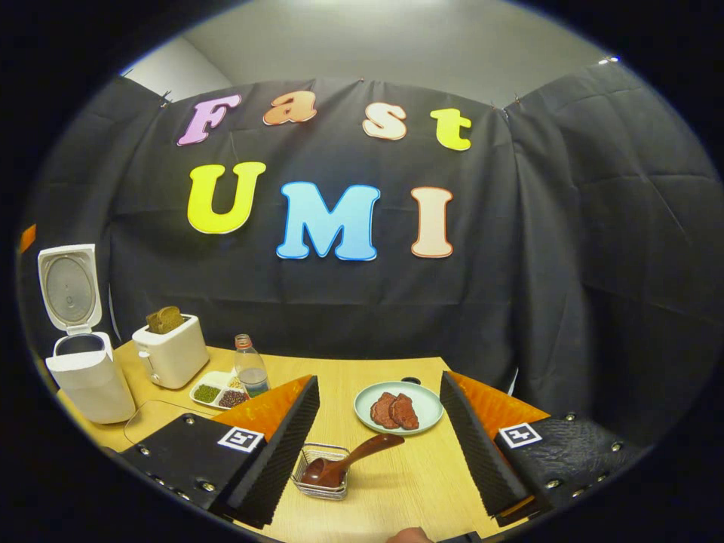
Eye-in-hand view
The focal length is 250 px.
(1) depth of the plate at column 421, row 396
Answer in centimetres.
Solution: 49
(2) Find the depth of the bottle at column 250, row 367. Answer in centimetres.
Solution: 39
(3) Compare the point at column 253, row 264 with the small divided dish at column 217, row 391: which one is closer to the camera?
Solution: small divided dish at column 217, row 391
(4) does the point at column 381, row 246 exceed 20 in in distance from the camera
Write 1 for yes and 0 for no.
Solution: 1
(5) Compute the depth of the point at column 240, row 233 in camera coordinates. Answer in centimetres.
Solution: 79
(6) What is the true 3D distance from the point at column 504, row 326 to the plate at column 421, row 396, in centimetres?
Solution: 49
